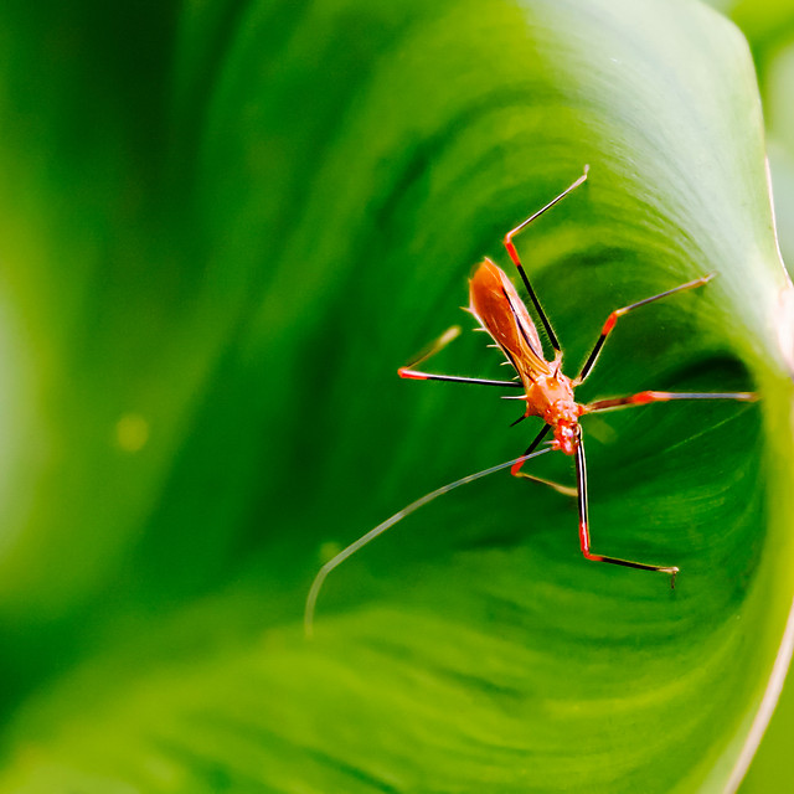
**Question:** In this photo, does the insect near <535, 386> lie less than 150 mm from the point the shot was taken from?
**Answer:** yes

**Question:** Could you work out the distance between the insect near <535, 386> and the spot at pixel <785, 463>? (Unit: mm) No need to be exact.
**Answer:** about 16 mm

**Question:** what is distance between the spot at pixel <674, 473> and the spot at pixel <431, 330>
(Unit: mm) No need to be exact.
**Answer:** about 18 mm

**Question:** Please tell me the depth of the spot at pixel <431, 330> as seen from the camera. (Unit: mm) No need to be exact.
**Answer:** about 66 mm

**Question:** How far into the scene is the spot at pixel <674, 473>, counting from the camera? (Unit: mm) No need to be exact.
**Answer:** about 61 mm

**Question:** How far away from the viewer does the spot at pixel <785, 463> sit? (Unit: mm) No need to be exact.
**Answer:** about 57 mm

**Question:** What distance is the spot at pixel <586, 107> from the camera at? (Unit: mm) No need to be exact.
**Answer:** about 62 mm

